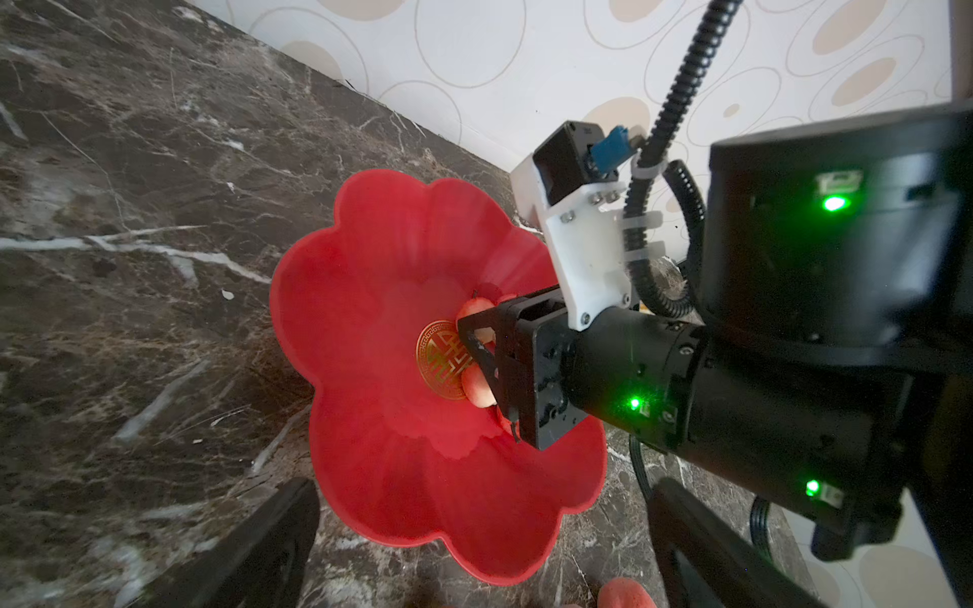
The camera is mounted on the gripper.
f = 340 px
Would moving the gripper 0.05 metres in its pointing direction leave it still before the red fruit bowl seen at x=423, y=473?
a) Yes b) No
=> a
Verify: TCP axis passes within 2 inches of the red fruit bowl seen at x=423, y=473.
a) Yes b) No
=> b
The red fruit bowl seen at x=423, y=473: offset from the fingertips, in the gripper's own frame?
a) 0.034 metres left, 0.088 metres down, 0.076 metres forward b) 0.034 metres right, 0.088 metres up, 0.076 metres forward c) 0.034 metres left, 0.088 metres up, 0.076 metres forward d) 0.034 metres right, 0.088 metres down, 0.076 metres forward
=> a
